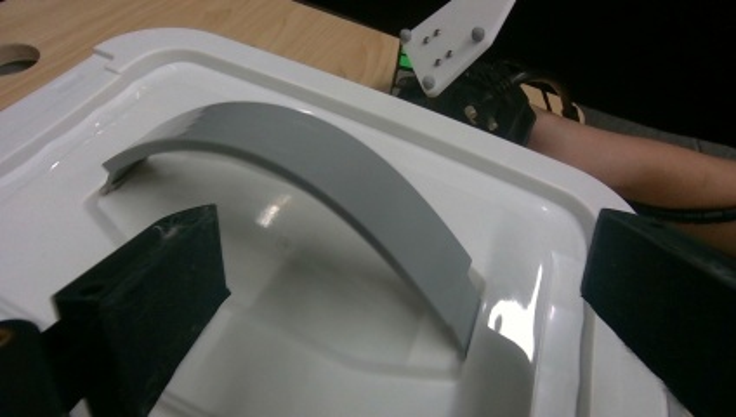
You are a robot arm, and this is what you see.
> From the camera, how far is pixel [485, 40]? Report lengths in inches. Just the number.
8.0
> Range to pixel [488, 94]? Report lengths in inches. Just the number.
8.8
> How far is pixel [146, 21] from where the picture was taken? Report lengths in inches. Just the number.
15.9
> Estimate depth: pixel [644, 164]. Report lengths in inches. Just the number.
10.9
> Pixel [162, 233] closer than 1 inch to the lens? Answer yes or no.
No.
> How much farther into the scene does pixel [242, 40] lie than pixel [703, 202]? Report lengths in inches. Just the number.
4.8
